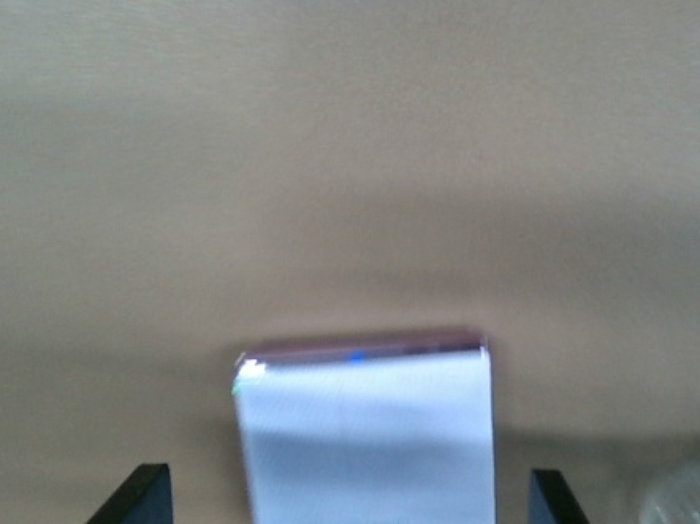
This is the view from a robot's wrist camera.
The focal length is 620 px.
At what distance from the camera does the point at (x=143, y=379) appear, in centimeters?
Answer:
19.7 centimeters
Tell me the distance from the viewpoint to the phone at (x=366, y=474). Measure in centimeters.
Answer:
18.6 centimeters
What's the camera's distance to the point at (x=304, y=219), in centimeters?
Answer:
18.2 centimeters
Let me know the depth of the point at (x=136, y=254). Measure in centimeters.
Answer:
18.7 centimeters
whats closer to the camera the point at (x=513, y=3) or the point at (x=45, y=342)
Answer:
the point at (x=513, y=3)
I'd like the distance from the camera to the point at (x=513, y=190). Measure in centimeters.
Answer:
17.6 centimeters
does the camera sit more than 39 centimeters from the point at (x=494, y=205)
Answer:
no
